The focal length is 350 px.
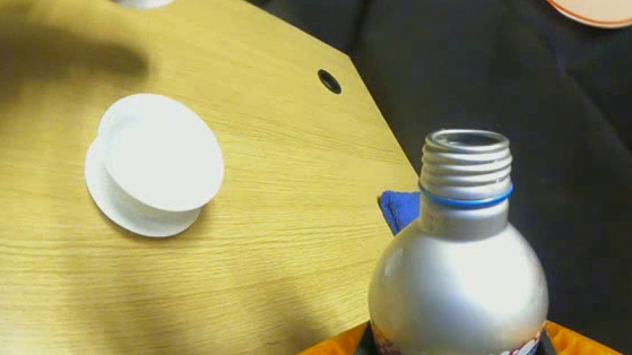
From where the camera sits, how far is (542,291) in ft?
0.277

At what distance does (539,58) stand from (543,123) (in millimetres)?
107

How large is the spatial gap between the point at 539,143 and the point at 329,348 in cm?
38.8

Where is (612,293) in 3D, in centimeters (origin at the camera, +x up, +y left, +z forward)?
(-16.5, -33.6, 26.8)

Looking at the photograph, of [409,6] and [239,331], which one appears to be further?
[409,6]

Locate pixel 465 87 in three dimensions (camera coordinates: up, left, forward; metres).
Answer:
(0.154, -0.212, 0.456)

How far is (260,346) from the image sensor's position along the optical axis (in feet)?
0.649

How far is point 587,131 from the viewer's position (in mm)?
308

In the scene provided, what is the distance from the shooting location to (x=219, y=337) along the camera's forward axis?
18.7 centimetres

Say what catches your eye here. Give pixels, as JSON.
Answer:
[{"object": "silver water bottle", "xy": [457, 294]}, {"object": "teacup", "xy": [159, 150]}]

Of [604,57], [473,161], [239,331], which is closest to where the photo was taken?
[473,161]

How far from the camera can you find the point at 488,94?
0.424 m

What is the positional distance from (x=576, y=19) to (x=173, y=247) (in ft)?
1.704

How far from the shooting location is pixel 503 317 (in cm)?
7.8

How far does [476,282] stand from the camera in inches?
3.25

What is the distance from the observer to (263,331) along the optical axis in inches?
8.22

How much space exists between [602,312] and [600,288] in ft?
0.128

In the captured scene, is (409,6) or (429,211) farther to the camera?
(409,6)
